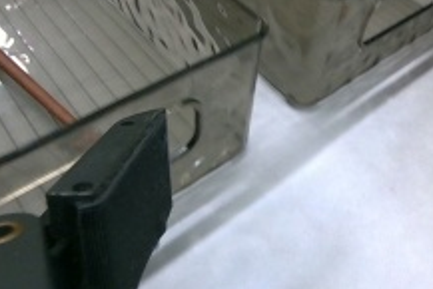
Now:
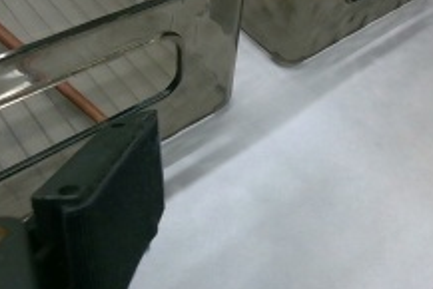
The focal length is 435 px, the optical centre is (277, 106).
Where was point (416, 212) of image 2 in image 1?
[428, 261]
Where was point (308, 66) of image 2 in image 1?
[322, 108]
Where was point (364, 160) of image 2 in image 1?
[377, 206]
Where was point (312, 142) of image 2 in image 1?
[326, 188]
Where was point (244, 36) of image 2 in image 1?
[260, 79]
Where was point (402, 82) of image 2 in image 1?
[415, 122]
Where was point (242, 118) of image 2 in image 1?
[258, 164]
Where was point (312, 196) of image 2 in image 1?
[326, 245]
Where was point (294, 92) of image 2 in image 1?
[308, 136]
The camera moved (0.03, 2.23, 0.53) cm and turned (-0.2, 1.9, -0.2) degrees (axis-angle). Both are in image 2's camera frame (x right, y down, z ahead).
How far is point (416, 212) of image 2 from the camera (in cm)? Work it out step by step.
In image 1: (428, 261)
Lens distortion: small
Corrected for the turn = (428, 261) rotated by (0.2, -1.9, 0.2) degrees = (411, 258)
Shift in y = 258 - 212 = 46 px
Pixels from centre = 258 - 106 = 152 px
Depth = (focal length * move down - pixels from centre * move ahead) / shift = (435 * 2.23 - 152 * 0.53) / 46 = (970.05 - 80.56) / 46 = 889.49 / 46 = 19.3 cm
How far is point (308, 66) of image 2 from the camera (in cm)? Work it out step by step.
In image 1: (322, 108)
Lens distortion: small
Corrected for the turn = (322, 108) rotated by (0.2, -1.9, 0.2) degrees = (307, 107)
Shift in y = 107 - 66 = 41 px
Pixels from centre = 107 - 106 = 1 px
Depth = (focal length * move down - pixels from centre * move ahead) / shift = (435 * 2.23 - 1 * 0.53) / 41 = (970.05 - 0.53) / 41 = 969.52 / 41 = 23.6 cm
